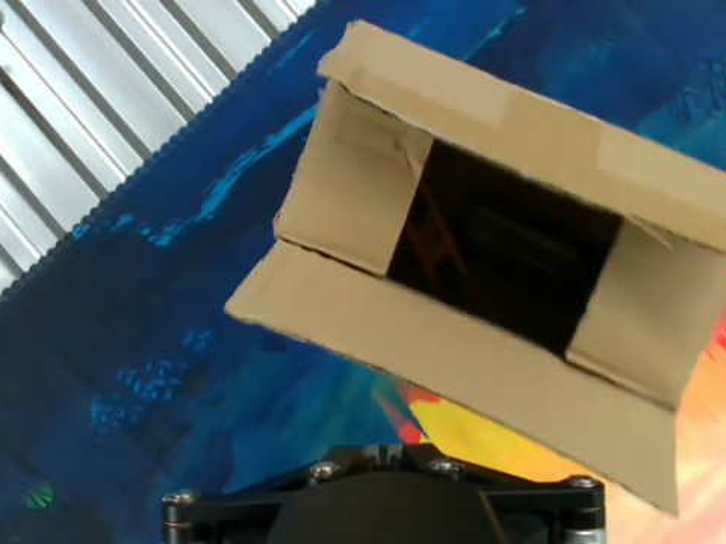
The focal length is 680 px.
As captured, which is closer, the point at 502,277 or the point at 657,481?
the point at 657,481

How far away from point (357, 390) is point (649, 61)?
292mm

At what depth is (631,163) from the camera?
0.296 meters

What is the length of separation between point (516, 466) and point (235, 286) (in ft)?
0.734

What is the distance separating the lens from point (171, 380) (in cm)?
46.7

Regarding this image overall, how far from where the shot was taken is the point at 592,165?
0.952ft

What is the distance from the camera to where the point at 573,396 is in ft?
0.974

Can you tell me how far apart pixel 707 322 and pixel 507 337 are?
92mm

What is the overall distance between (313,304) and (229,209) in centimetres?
18.9

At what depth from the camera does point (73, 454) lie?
47.1cm

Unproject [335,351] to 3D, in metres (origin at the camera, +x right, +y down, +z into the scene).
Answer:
(-0.012, 0.033, 0.284)

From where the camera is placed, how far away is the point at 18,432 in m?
0.474

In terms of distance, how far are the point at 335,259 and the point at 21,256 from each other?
0.266 m

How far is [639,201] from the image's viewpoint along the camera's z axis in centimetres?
27.9

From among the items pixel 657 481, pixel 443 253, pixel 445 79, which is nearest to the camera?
pixel 657 481

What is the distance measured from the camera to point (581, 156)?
29.3 centimetres

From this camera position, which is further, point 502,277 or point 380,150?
point 502,277

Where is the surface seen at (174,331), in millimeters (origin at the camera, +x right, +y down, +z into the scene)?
(-127, 40, 468)

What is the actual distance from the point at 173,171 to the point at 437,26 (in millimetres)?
203

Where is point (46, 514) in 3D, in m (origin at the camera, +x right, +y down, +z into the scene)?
(-0.215, 0.165, 0.471)

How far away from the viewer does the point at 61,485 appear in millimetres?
471

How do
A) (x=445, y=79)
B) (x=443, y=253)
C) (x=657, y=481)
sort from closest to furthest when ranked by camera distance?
(x=657, y=481) < (x=445, y=79) < (x=443, y=253)

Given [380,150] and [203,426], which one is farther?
[203,426]
